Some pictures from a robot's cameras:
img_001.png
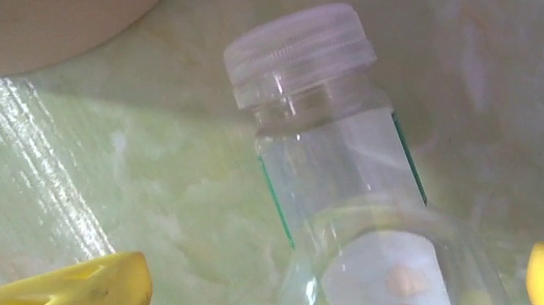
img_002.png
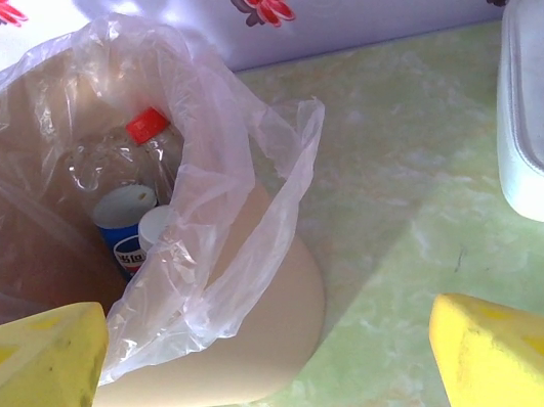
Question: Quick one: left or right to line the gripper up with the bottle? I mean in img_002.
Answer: Left.

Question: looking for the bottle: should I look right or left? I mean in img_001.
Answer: Right.

